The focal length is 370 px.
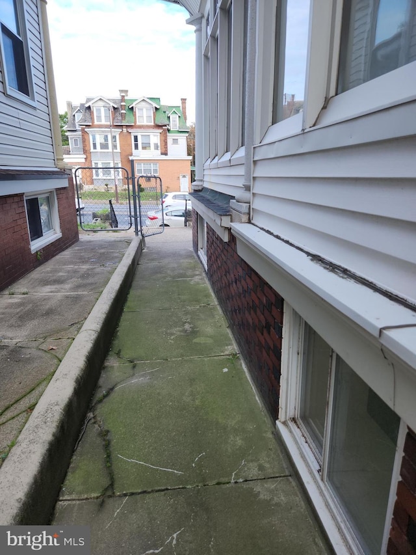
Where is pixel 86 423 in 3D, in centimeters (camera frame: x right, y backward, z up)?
(-94, -286, -113)

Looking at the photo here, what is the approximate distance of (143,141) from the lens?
125 feet

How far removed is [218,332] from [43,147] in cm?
565

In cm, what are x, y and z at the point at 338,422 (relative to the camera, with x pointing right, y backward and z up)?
(69, -193, -76)

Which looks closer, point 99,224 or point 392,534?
point 392,534

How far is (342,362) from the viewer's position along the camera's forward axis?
1.88m

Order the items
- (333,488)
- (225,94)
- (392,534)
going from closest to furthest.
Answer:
(392,534), (333,488), (225,94)

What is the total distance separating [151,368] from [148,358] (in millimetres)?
214

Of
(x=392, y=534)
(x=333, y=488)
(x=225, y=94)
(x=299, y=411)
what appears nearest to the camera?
(x=392, y=534)

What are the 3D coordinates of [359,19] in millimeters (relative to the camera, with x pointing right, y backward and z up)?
(649, -1572, 1101)

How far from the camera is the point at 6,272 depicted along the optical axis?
214 inches

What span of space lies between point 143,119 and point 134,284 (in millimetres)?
35763

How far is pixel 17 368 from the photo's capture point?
3182 mm

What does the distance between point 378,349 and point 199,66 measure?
7.35 metres

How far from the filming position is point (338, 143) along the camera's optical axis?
5.16 feet

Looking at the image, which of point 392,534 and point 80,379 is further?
point 80,379

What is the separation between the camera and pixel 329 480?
202cm

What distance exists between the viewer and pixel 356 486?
1.77 meters

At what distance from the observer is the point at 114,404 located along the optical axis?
3.10 metres

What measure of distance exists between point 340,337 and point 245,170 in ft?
7.01

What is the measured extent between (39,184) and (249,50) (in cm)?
499

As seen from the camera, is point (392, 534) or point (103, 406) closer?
point (392, 534)

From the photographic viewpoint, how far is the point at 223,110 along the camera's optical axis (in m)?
4.83
